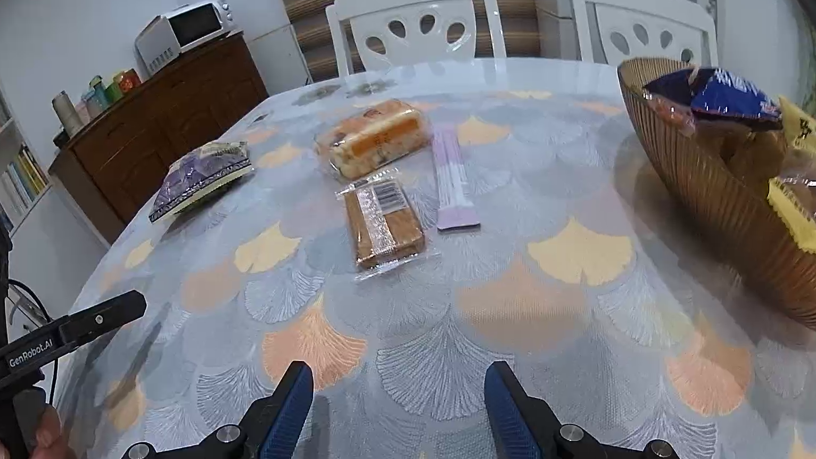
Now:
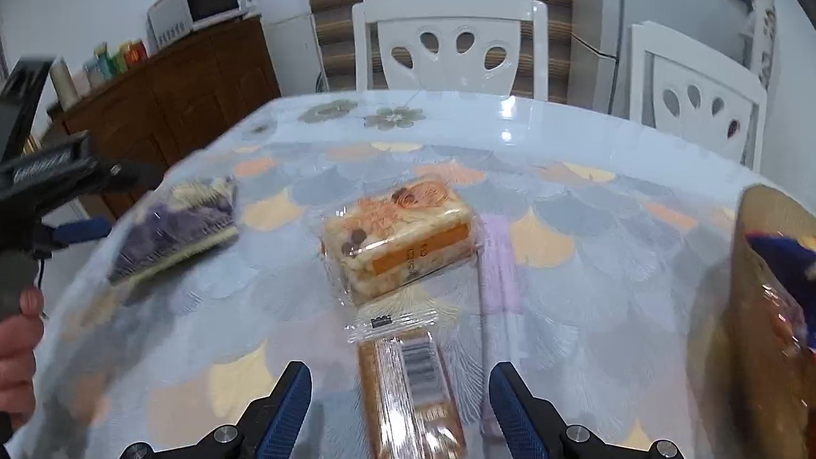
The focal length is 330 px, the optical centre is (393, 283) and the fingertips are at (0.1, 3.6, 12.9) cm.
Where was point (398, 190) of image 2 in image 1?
[367, 111]
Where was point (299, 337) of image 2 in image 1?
[303, 211]
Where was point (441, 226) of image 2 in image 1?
[397, 121]
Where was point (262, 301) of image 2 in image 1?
[276, 202]
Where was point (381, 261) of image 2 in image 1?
[357, 147]
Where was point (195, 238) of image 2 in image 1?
[221, 174]
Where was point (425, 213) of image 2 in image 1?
[385, 116]
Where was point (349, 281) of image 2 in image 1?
[337, 164]
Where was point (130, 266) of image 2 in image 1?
[168, 203]
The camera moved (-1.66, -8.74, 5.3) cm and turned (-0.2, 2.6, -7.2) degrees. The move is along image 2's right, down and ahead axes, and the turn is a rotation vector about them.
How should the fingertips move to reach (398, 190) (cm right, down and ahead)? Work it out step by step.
Match in image 1: (367, 111)
Lens distortion: too large to triangulate
Estimated depth ≈ 18.3 cm
Right of the camera = (x - centre x) × depth / focal length = (398 - 393) × 18.3 / 330 = 0.3 cm
Down from the camera = (y - centre y) × depth / focal length = (190 - 283) × 18.3 / 330 = -5.2 cm
From the fingertips = (right, down, depth) - fingertips = (0.3, -5.2, 18.3) - (0.1, 3.6, 12.9) = (0.2, -8.8, 5.4) cm
Between the fingers? no
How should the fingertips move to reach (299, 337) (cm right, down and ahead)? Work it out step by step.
Match in image 1: (303, 211)
Lens distortion: small
Corrected for the turn = (303, 211) rotated by (0.2, -2.6, 7.2) degrees = (297, 197)
Shift in y = 197 - 337 = -140 px
Pixels from centre = 197 - 283 = -86 px
Depth = (focal length × move down - pixels from centre × move ahead) / shift = (330 × (-8.74) - (-86) × 5.3) / (-140) = (-2884.2 - (-455.8)) / (-140) = -2428.4 / (-140) = 17.3 cm
Right of the camera ≈ -5.2 cm
Down from the camera ≈ 2.9 cm
From the fingertips = (right, down, depth) - fingertips = (-5.2, 2.9, 17.3) - (0.1, 3.6, 12.9) = (-5.3, -0.7, 4.4) cm
Between the fingers? no
